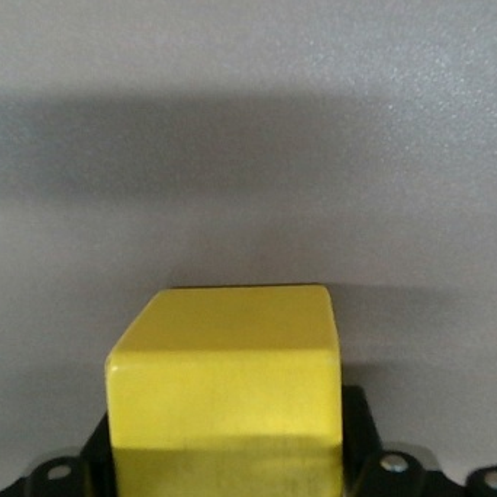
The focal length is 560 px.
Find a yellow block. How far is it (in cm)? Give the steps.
Position in the image: (224, 406)
Edges: (109, 425), (340, 419)
Apparent size = sqrt((340 - 109)**2 + (425 - 419)**2) = 231 px
Real size ~ 4.9 cm
Distance = focal length * real size / apparent size = 560 * 4.9 / 231 = 11.9 cm
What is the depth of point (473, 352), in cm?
16.4
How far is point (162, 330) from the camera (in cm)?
13.0
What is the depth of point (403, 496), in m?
0.103
